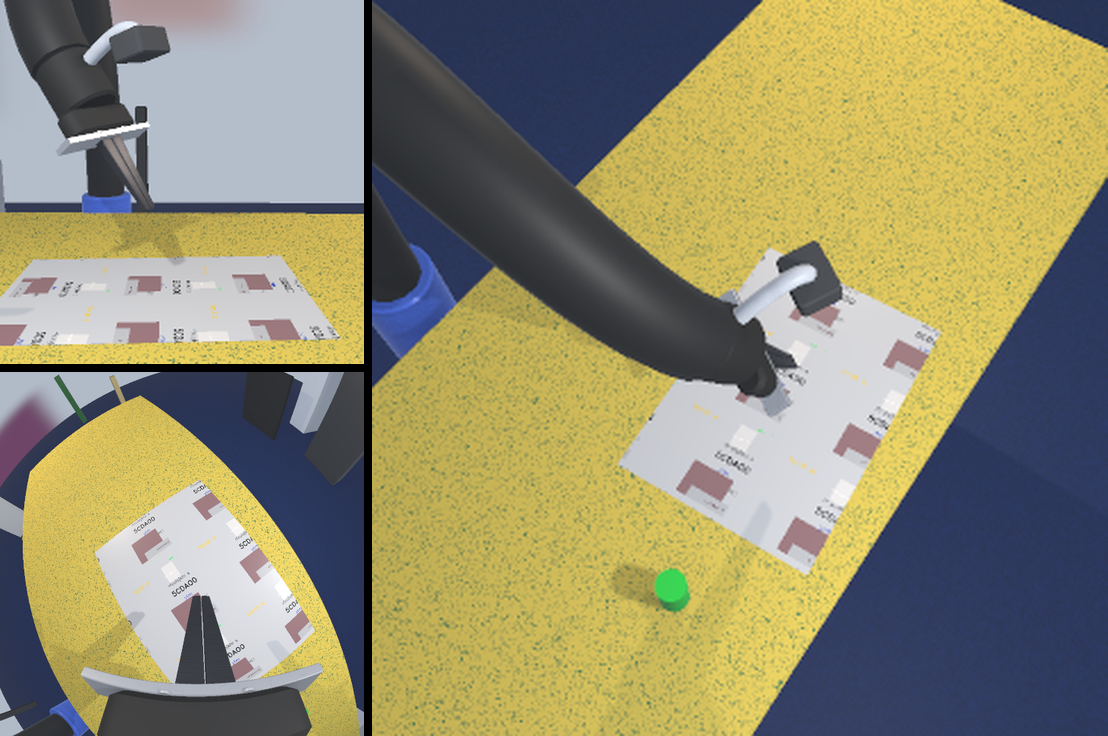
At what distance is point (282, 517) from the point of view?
1.05 m

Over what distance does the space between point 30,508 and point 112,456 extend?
29.4 cm

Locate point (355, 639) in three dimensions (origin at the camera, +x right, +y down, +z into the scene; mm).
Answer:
(1386, 704, 701)

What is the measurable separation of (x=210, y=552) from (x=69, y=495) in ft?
1.08

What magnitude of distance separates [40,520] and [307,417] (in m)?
2.31

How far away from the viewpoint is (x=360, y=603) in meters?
0.77

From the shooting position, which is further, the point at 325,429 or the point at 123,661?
the point at 325,429

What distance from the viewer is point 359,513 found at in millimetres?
928

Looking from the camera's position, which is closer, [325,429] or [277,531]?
[277,531]

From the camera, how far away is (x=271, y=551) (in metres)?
0.21

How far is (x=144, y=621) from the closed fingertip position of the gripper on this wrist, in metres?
0.12

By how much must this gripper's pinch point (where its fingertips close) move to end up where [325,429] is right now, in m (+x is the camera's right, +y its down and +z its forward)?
(1.145, -1.079, 0.604)

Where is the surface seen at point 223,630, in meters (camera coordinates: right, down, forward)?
(0.052, 0.098, 0.197)

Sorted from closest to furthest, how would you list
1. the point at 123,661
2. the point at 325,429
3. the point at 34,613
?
the point at 123,661
the point at 34,613
the point at 325,429

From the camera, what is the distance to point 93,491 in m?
0.29

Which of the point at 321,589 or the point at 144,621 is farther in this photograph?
the point at 321,589

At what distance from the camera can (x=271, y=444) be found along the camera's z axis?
1233mm

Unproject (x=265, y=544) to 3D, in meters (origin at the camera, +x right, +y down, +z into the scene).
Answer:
(0.116, -0.014, 0.215)

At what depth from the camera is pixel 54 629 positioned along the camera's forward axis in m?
0.23

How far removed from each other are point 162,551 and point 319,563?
1228 millimetres

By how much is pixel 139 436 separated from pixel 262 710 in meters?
0.45

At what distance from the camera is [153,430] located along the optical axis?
31.4 cm

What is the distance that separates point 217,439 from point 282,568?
5.210 feet

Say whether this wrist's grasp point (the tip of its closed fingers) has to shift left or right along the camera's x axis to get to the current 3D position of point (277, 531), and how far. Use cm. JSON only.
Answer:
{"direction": "right", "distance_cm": 12.4}

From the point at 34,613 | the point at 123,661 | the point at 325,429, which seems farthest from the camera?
the point at 325,429

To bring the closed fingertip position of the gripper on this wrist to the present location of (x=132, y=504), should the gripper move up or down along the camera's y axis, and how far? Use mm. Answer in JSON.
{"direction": "up", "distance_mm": 117}

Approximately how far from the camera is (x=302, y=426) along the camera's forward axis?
1.18 meters
